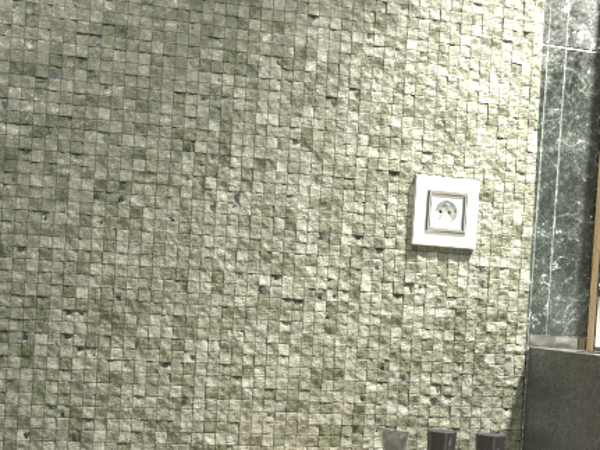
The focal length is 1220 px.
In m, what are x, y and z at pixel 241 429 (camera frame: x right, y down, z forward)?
(-0.10, 0.36, 2.19)

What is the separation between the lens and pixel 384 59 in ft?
7.43

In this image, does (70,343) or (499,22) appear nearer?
(70,343)

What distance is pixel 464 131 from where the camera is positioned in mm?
2284

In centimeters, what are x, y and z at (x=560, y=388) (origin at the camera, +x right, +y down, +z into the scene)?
(46, 29, 210)

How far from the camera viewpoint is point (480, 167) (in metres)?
2.28

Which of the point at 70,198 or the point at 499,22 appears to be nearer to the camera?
the point at 70,198

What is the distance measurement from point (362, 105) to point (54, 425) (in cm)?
78

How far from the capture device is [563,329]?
230 centimetres

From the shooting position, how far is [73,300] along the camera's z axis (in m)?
2.16

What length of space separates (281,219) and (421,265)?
10.6 inches

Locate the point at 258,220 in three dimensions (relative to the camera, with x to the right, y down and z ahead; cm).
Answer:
(-7, -1, 221)

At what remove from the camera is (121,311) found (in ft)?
7.12

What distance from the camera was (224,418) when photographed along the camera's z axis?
2.19m

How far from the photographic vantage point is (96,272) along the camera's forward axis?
85.3 inches

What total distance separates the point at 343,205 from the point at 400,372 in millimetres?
324

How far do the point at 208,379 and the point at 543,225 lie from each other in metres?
0.69

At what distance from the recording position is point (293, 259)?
7.28ft

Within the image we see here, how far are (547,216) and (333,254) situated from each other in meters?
0.42

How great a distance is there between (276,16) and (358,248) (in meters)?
0.44
